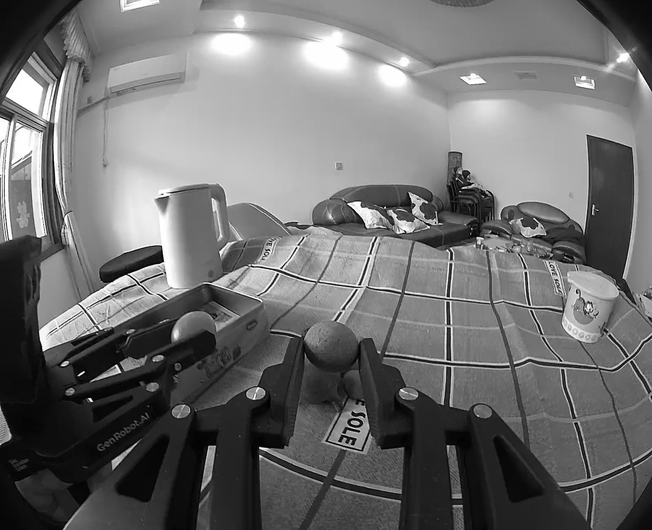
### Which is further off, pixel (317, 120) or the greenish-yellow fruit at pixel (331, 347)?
Pixel (317, 120), by depth.

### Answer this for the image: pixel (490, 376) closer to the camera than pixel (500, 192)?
yes

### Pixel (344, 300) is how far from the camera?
Around 0.39 metres.

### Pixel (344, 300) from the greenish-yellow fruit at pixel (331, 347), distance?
Approximately 0.28 metres.

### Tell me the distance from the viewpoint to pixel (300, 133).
Around 2.34 metres.

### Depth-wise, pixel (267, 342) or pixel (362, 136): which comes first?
Pretty sure it's pixel (267, 342).

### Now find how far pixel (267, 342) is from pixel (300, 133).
Estimated: 2.64 metres.

